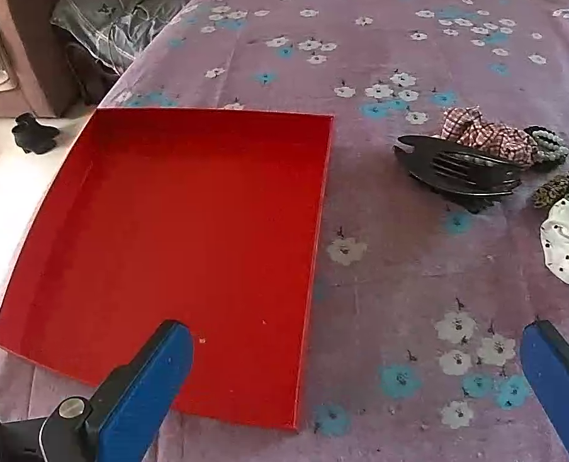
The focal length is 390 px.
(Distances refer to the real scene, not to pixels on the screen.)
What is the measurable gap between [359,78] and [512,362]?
0.311m

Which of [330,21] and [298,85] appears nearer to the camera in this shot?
[298,85]

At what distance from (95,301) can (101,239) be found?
0.180ft

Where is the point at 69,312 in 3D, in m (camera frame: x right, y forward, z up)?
(-0.172, 0.266, -0.064)

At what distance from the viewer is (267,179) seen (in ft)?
1.023

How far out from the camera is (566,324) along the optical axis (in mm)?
218

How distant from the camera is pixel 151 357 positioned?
9.4 centimetres

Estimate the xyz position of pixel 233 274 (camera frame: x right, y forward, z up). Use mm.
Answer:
(-37, 271, -31)

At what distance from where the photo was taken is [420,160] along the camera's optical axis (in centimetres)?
28.6

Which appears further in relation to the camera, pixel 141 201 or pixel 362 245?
pixel 141 201

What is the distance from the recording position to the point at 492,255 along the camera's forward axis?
0.257m

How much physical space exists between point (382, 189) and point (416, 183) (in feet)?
0.097

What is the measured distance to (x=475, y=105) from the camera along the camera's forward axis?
0.344 metres

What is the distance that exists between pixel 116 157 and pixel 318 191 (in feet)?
0.654

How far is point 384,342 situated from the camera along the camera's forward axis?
9.29 inches

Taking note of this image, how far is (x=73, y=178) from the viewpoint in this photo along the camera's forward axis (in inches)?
12.51

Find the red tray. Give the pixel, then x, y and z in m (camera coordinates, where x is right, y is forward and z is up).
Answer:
[185, 231], at (-0.077, 0.295, -0.001)

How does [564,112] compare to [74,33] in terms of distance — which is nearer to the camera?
[564,112]

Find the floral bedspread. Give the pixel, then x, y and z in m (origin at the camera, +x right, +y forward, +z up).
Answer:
[424, 420], at (0.080, 0.205, -0.118)
